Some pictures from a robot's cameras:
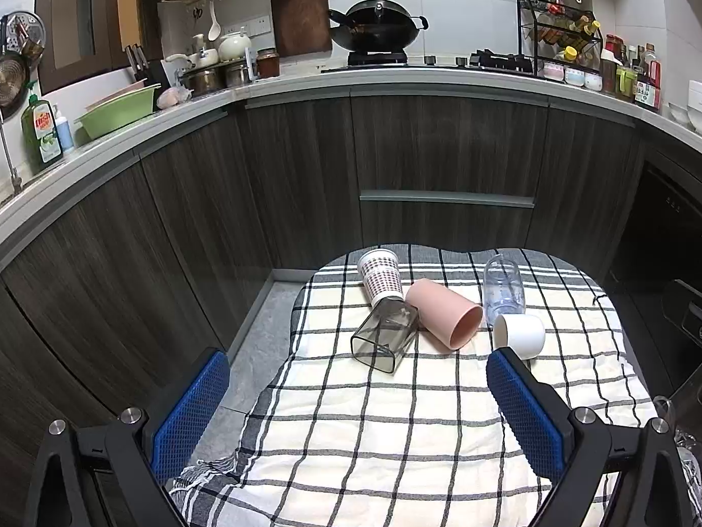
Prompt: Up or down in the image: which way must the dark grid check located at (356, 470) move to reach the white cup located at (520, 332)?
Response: up

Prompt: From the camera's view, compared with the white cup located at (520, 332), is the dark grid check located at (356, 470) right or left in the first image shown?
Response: left

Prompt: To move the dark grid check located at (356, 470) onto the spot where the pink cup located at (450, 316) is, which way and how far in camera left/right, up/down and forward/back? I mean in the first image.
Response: right 128 mm, up 167 mm, forward 106 mm

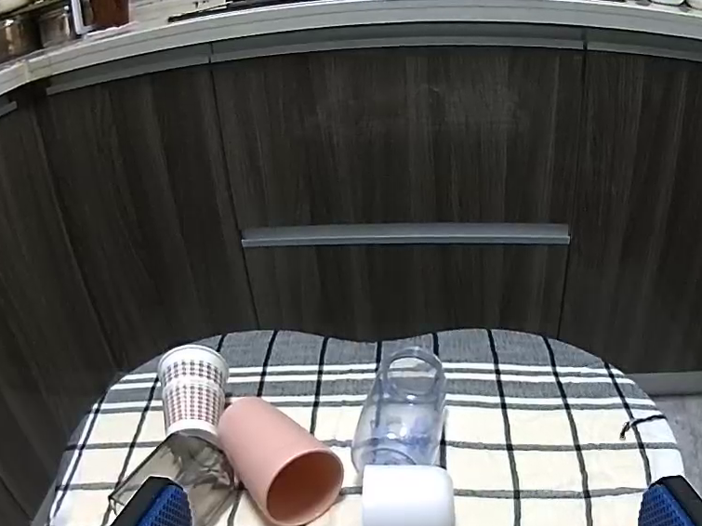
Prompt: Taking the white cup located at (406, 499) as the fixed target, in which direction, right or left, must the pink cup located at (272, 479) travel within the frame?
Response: right

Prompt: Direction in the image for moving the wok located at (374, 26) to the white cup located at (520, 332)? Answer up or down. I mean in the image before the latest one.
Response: down

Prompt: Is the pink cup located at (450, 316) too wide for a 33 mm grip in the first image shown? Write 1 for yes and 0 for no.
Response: 1

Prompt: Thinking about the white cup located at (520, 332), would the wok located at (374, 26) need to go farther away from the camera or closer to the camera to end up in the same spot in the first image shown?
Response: closer

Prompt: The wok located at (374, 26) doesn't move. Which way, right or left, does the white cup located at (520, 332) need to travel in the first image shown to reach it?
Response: left

